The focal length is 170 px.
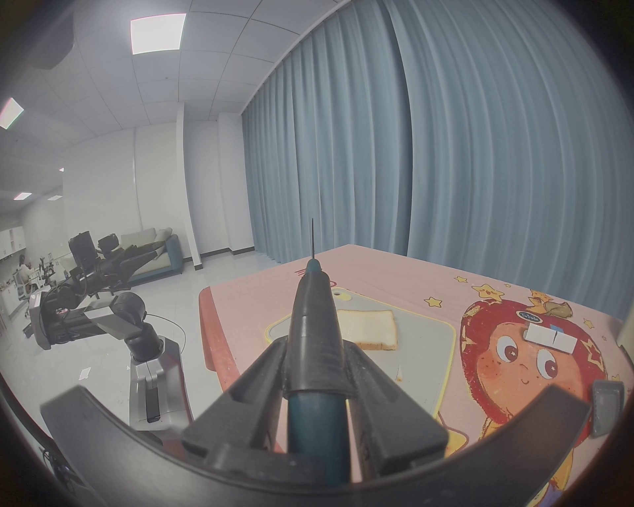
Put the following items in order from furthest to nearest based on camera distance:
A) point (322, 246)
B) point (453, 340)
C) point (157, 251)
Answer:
1. point (157, 251)
2. point (322, 246)
3. point (453, 340)

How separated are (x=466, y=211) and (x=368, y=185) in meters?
0.653

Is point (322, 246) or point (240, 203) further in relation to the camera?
point (240, 203)

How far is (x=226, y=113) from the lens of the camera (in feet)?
8.155

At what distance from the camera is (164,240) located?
2097 mm

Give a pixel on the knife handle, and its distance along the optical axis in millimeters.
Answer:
(313, 329), 65 millimeters

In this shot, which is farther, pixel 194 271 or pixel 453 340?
pixel 194 271

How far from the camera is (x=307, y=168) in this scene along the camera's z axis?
5.240 ft

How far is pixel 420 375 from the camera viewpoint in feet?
0.526

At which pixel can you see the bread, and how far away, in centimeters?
[367,328], 23.5 centimeters

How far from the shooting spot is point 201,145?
8.493 feet

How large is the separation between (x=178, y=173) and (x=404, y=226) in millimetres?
3196

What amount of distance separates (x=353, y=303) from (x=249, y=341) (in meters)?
0.196

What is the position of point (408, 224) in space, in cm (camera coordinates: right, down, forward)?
(56.5, -17.9, 97.4)

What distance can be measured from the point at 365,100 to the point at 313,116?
58.8cm

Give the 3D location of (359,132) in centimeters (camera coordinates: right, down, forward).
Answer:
(30.6, -86.6, 106.2)

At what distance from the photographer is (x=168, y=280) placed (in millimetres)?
2227

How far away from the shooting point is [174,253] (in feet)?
7.260

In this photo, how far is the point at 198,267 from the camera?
8.540ft
